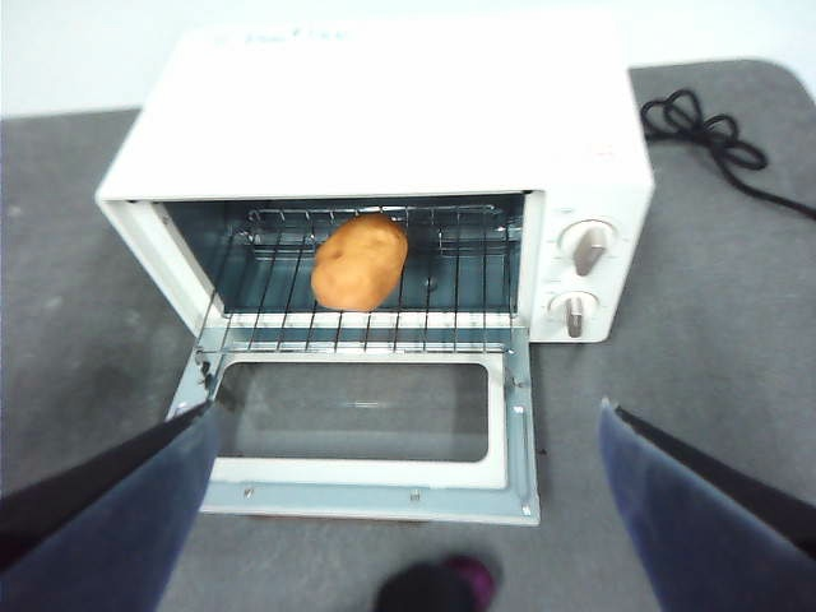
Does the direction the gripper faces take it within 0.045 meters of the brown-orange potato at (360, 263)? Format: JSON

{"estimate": false}

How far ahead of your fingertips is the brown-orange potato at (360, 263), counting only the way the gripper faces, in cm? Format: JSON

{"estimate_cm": 30.0}

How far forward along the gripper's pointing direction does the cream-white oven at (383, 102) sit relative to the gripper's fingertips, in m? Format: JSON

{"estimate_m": 0.337}

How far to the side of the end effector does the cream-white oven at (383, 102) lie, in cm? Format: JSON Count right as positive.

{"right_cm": -2.6}

